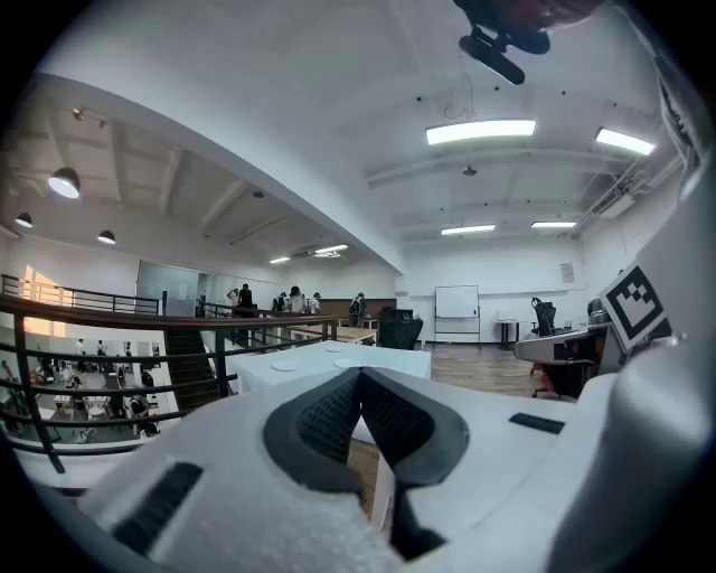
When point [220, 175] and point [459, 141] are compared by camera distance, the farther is point [220, 175].
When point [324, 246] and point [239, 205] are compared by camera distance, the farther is point [324, 246].
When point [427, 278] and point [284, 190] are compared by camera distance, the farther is point [427, 278].
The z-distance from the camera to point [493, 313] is 3.98 m.
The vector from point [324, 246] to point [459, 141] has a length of 5.01 m.
